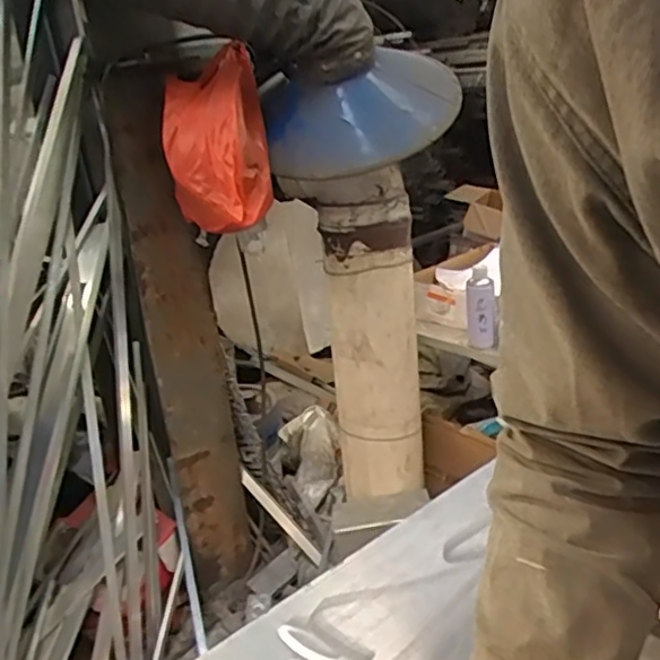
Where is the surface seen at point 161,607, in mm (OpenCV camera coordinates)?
(-379, 623, 1508)

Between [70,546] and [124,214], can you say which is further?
[70,546]

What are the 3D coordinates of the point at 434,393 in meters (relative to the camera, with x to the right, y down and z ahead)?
(0.351, 0.214, 2.255)

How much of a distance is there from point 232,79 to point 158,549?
1.024m

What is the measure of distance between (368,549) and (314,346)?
2011mm

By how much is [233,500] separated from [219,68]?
3.246 ft

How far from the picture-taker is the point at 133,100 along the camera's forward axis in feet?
4.214

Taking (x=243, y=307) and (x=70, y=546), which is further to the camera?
(x=243, y=307)

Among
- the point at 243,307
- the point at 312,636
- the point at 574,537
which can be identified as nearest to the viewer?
the point at 574,537

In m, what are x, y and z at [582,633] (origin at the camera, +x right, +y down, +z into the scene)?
(0.140, 0.168, 0.372)

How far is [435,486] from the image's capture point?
5.456 ft

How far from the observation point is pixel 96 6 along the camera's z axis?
1.155 m

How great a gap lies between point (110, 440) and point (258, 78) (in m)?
0.909

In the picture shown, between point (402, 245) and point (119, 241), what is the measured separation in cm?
59.5

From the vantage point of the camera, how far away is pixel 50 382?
1450 millimetres

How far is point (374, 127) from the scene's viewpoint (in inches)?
51.74

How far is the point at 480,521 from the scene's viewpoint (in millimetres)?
609

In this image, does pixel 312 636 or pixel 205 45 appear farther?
pixel 205 45

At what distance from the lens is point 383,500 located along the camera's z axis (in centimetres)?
155.1

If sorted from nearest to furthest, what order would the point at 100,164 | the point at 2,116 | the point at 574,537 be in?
the point at 574,537
the point at 2,116
the point at 100,164

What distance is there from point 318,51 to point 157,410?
0.862m

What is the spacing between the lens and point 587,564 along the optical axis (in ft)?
1.266

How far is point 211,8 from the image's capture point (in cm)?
110.4
